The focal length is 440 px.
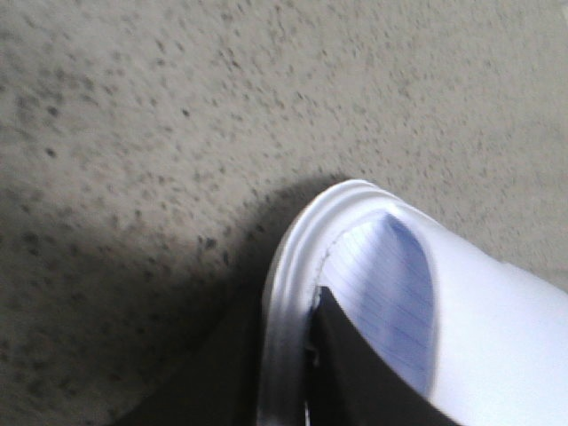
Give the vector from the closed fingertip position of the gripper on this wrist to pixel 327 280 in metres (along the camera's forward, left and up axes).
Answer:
(0.006, -0.013, 0.009)

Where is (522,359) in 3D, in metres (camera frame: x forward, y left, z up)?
(0.135, -0.073, -0.050)

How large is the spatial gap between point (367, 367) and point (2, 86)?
0.089 meters

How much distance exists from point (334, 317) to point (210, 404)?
37 millimetres

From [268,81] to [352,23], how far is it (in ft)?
0.172

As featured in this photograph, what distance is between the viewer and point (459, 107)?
226 mm

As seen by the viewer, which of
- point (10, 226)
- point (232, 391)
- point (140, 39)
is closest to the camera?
point (232, 391)

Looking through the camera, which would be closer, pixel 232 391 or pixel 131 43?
pixel 232 391

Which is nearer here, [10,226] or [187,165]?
[10,226]

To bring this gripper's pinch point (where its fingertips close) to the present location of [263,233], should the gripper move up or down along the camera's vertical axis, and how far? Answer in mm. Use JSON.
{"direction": "up", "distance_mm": 21}

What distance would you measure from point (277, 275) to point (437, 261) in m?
0.057

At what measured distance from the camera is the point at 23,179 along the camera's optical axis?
0.298 ft

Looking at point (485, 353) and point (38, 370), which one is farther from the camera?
point (485, 353)

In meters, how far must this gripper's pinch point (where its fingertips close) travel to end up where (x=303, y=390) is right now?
0.025

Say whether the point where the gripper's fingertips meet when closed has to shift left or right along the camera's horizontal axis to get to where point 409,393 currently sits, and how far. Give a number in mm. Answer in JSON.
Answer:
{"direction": "right", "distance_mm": 20}

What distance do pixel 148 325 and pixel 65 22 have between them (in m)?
0.072

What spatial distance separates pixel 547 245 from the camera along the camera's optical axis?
313 mm

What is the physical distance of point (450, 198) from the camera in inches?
8.56

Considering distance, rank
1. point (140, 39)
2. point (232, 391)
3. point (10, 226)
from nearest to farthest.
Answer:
point (232, 391) → point (10, 226) → point (140, 39)

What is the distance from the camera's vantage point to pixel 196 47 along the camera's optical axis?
120 mm

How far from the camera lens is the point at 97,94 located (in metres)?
0.101

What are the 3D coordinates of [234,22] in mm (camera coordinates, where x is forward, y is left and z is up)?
(129, 15, 51)

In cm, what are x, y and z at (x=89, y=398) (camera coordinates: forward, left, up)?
(9.8, 4.3, -4.5)

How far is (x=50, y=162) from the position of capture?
0.309 feet

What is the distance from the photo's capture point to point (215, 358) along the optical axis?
0.078 meters

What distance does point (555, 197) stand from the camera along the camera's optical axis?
1.077 ft
